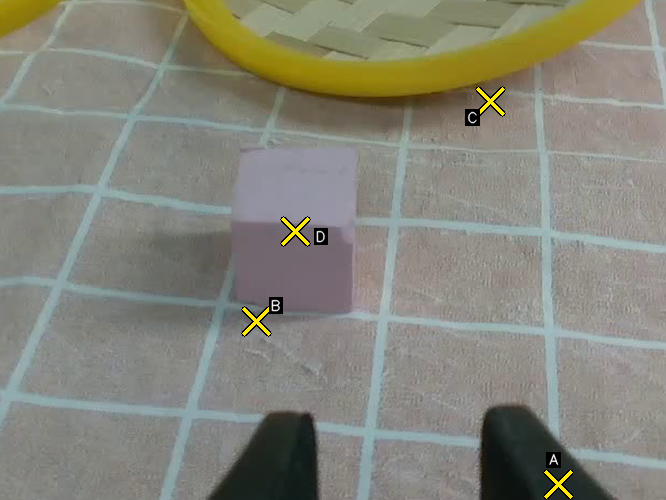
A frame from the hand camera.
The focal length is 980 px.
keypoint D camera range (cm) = 26.6
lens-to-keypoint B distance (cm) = 28.6
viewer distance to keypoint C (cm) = 36.3
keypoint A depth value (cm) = 9.4
